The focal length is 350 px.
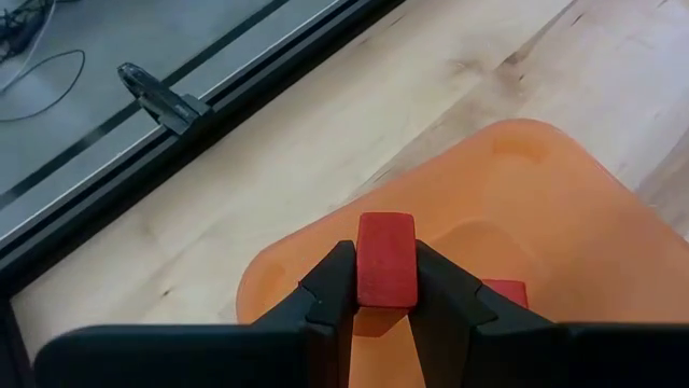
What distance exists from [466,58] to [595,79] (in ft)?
0.258

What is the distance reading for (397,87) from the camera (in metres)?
0.234

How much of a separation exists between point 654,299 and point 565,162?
7.6 cm

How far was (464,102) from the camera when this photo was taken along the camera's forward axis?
0.219m

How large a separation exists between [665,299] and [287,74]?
0.245 meters

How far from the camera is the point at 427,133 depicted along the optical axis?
8.40 inches

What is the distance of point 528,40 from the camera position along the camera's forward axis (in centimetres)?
23.5

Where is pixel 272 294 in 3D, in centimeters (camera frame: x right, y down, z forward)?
(-3.9, 5.1, 18.1)

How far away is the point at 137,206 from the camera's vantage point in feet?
0.724

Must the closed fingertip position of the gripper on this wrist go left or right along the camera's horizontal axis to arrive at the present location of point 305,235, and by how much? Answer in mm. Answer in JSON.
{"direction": "left", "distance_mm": 34}

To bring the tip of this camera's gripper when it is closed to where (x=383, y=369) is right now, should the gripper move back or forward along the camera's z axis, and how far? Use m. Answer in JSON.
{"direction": "forward", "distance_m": 0.047}

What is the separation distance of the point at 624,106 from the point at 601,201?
67mm

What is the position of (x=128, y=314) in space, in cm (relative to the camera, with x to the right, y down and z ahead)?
(-12.1, 6.4, 19.0)

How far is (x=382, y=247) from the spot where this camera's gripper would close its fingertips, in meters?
0.023

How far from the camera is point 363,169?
8.13 inches

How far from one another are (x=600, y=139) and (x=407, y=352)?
0.517ft

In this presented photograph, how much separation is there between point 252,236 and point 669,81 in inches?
10.21

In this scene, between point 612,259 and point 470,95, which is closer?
point 612,259

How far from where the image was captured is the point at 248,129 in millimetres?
236

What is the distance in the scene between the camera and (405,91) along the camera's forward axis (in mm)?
231

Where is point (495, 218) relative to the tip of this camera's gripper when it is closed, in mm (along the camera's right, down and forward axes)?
(68, -8, 73)

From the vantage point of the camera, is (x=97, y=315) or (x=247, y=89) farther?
(x=247, y=89)

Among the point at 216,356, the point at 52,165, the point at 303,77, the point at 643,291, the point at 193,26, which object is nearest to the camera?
the point at 216,356

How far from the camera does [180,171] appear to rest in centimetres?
22.8

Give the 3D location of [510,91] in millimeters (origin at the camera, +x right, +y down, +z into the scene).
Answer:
(103, -67, 218)

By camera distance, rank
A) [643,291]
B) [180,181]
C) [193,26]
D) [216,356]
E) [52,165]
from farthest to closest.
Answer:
1. [193,26]
2. [52,165]
3. [180,181]
4. [643,291]
5. [216,356]

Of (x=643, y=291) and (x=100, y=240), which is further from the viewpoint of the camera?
(x=100, y=240)
